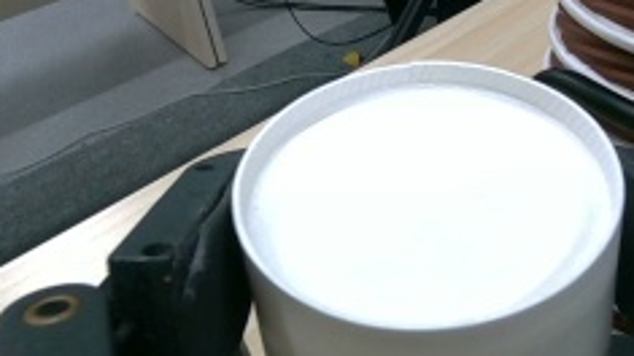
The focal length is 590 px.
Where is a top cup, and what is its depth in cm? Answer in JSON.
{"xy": [430, 227], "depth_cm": 8.2}
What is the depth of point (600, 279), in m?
0.076
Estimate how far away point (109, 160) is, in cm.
139.2
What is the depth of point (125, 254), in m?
0.070
